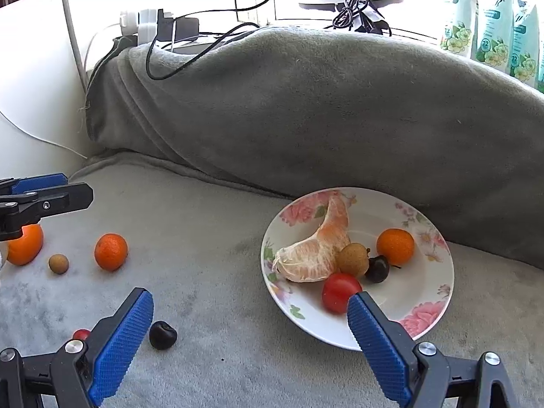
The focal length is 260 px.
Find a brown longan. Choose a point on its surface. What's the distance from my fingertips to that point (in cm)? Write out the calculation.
Where the fingertips would meet: pixel (250, 293), depth ≈ 12.9 cm
Brown longan: pixel (352, 259), depth ≈ 20.0 cm
Forward = object depth - fingertip depth = 20.0 - 12.9 = 7.1 cm
Right of the fingertips ≈ 8.3 cm
Down from the fingertips ≈ -0.6 cm
Straight-line distance = √(forward² + right² + down²) = √(7.1² + 8.3² + (-0.6)²) = 10.9 cm
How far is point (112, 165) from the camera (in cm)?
43.7
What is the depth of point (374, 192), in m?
0.26
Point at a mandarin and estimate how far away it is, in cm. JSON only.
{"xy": [111, 251], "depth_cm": 24.6}
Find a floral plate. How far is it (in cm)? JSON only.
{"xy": [435, 293], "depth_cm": 17.3}
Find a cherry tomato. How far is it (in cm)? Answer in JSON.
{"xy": [341, 292], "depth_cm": 18.8}
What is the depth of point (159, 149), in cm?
39.5
